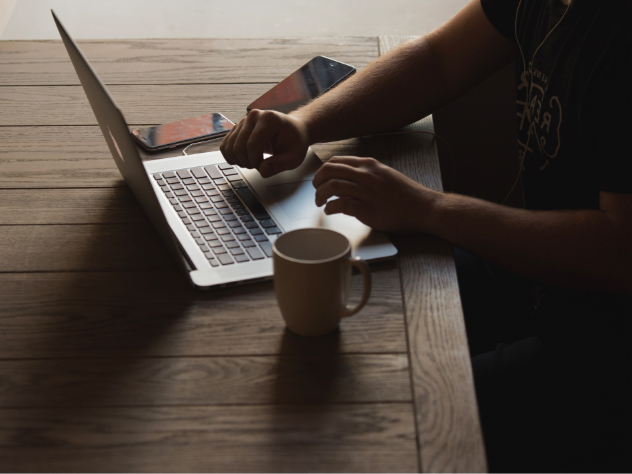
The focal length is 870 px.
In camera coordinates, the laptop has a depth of 1.063 meters.
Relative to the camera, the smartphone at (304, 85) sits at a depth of 1.323 meters.
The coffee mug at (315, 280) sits 0.835 meters from the camera.
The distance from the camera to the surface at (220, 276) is 0.937 meters.
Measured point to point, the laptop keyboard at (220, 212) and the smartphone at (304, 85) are 0.365 meters apart.
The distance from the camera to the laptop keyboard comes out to 1.035 meters.
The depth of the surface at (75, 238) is 1.016 meters.
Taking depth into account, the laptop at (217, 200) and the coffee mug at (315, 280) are 0.272 meters apart.
